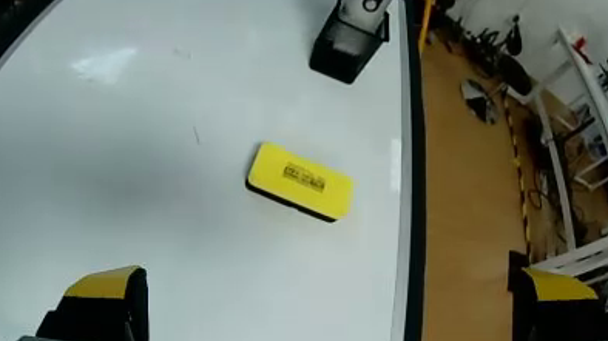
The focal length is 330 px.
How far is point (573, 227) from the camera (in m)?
1.596
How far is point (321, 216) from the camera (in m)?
0.346
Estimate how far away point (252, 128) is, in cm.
37.0
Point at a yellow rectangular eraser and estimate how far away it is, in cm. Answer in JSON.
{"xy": [283, 176], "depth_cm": 32.8}
